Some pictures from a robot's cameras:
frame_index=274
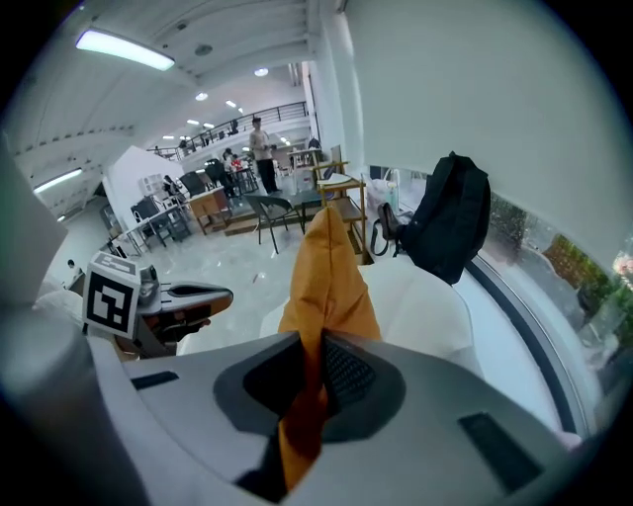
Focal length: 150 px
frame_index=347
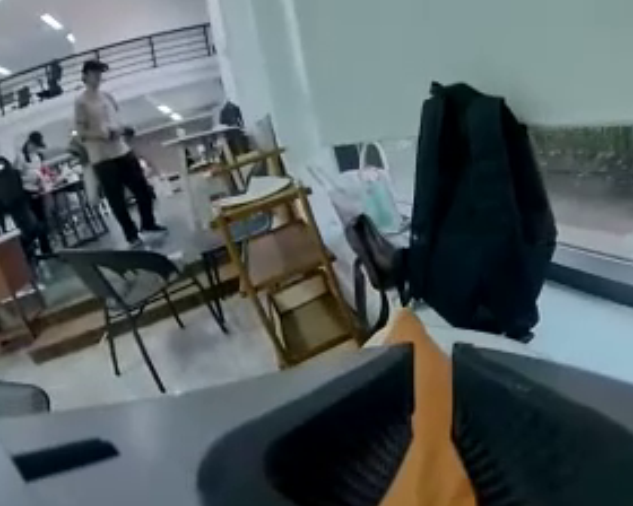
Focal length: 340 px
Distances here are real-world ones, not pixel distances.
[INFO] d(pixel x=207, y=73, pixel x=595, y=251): 746 cm.
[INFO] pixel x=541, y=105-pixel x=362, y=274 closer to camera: Pixel x=541, y=105.
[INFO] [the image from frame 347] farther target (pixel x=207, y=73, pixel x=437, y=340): Pixel x=207, y=73.
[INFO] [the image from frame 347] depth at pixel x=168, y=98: 649 cm.
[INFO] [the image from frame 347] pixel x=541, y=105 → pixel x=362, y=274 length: 70 cm.
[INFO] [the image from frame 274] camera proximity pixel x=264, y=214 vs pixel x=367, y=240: Pixel x=367, y=240.
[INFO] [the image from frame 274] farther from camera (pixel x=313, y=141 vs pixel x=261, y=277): Pixel x=313, y=141.
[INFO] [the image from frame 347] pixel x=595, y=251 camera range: 57 cm.
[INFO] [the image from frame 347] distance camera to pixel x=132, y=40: 595 cm.
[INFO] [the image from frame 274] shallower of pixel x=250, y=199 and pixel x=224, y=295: Pixel x=224, y=295.
